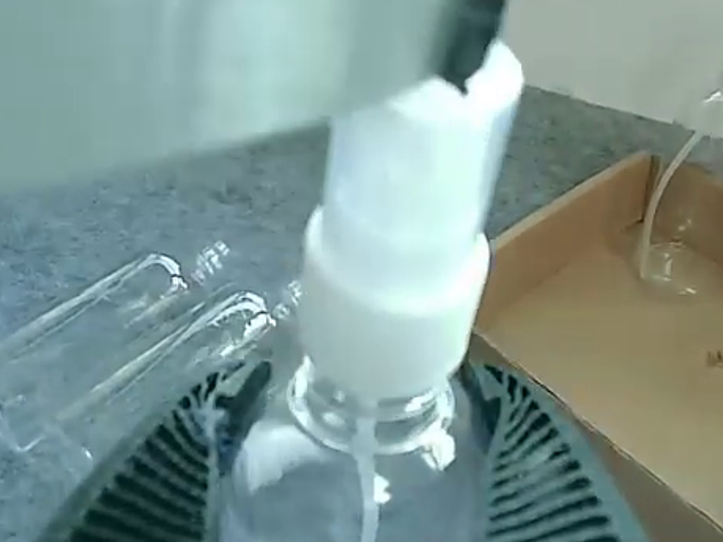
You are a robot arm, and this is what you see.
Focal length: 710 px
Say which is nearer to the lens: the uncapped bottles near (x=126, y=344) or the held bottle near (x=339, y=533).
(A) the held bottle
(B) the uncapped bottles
(A)
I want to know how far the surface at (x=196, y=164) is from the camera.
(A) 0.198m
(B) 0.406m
(B)
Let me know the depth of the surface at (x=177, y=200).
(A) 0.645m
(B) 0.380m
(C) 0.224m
(B)
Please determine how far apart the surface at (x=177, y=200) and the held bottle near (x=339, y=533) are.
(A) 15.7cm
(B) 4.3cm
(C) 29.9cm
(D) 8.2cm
(C)
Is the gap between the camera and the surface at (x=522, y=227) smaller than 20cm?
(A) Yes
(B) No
(B)
